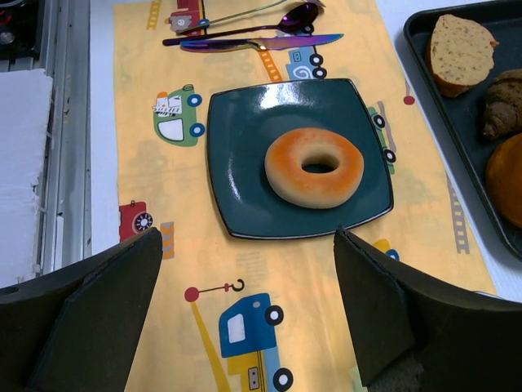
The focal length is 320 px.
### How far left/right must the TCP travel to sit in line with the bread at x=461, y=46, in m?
Right by 0.254 m

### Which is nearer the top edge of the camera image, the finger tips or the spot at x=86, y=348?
The finger tips

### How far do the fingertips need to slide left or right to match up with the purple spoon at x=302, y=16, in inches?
Right by 2.3 in

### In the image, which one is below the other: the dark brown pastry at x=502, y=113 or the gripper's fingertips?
The gripper's fingertips

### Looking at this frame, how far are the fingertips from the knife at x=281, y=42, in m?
Approximately 0.356 m

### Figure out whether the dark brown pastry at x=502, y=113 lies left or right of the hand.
Right

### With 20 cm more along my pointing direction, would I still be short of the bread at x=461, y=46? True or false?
True

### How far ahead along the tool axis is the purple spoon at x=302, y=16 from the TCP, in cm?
Approximately 37.5 cm

